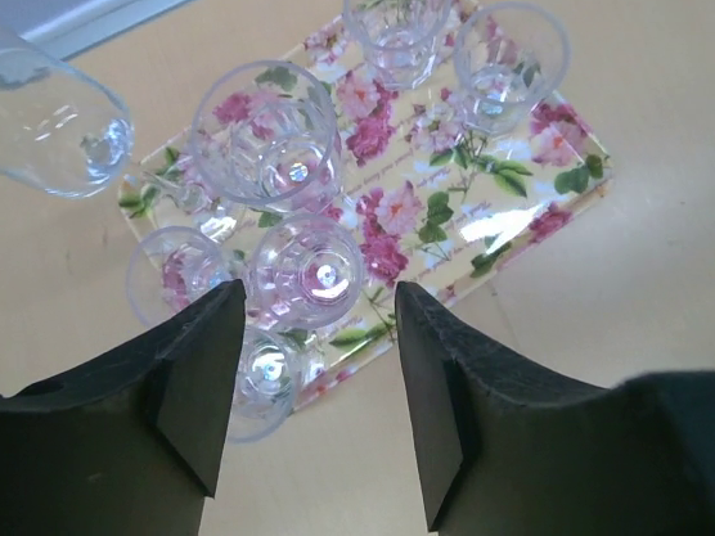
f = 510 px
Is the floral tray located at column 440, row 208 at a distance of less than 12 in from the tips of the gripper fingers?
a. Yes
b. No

a

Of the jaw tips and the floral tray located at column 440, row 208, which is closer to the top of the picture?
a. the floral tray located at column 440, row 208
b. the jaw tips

a

